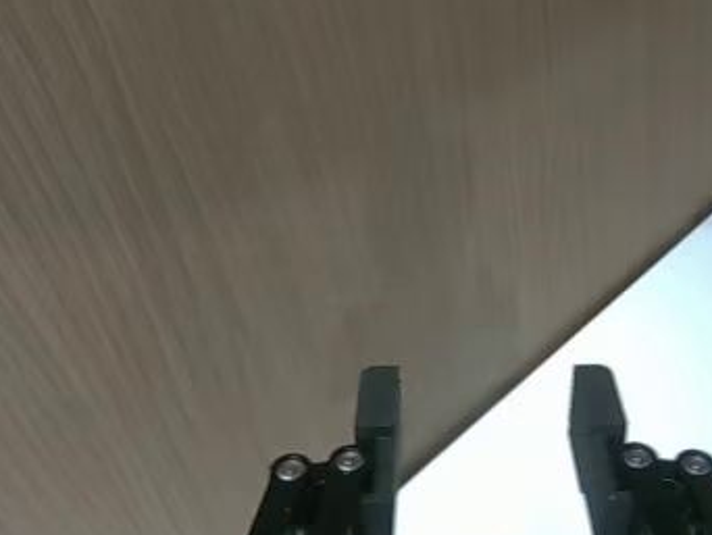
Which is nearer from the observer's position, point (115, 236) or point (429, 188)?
point (115, 236)

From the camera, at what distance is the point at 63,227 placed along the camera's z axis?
0.273 meters

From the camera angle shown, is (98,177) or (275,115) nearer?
(98,177)

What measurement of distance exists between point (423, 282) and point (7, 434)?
0.190 m

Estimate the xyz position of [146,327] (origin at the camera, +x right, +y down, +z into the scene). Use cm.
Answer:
(-7.4, 2.2, 30.8)

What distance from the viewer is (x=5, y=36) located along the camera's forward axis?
23.9 centimetres

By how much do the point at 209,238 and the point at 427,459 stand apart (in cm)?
21.4

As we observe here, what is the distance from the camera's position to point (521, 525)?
0.418 meters

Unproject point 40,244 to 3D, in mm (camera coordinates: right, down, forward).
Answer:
(-98, -7, 271)

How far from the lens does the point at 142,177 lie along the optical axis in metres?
0.284

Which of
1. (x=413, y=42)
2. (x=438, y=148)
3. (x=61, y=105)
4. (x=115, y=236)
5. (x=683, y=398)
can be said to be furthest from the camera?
(x=683, y=398)

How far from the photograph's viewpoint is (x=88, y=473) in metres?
0.318

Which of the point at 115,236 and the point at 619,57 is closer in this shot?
the point at 115,236

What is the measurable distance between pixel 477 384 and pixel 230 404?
16.7 cm

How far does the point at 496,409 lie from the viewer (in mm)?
476

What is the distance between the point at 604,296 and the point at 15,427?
1.185ft

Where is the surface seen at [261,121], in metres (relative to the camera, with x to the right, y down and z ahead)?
(-0.034, -0.053, 0.303)

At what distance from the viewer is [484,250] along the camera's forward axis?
420mm

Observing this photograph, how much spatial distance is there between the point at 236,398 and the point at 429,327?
0.362 feet

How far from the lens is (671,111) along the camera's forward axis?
0.488m

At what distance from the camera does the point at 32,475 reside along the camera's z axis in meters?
0.303

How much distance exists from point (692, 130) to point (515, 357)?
0.193m

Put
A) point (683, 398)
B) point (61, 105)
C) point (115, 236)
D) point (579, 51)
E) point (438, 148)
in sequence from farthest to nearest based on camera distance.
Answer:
point (683, 398) > point (579, 51) > point (438, 148) > point (115, 236) > point (61, 105)
